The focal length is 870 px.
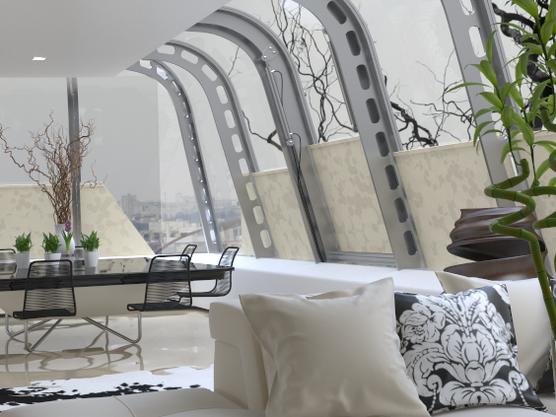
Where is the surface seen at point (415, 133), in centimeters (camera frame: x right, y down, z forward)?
(113, -62, 725)

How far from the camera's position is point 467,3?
20.3 feet

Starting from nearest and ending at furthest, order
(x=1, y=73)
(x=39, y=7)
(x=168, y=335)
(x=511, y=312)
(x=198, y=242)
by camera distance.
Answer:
1. (x=511, y=312)
2. (x=39, y=7)
3. (x=168, y=335)
4. (x=1, y=73)
5. (x=198, y=242)

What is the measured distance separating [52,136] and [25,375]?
5137 mm

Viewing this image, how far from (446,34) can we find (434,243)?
1.81 m

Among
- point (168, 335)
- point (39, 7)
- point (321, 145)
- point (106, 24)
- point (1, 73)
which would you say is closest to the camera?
point (39, 7)

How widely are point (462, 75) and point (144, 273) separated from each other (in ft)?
10.7

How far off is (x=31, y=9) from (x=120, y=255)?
5.60 metres

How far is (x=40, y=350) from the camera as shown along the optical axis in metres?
8.25

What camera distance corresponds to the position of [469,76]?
6.01m

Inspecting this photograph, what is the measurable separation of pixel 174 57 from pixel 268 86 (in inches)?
66.6

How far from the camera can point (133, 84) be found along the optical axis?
37.2 ft

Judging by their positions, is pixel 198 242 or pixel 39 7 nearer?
pixel 39 7

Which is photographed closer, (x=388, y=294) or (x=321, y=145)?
(x=388, y=294)

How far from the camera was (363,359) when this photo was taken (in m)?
3.08

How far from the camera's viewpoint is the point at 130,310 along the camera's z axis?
25.6ft

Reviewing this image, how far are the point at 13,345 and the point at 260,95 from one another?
371cm

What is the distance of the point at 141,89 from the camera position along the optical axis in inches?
449

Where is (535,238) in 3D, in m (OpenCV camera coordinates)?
(0.53, 0.06, 1.83)

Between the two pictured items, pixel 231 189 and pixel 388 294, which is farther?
pixel 231 189

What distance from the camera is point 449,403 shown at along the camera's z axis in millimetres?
3175

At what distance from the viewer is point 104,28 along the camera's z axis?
24.9 ft

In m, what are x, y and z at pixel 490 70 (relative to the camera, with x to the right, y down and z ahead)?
(0.45, -0.30, 1.89)
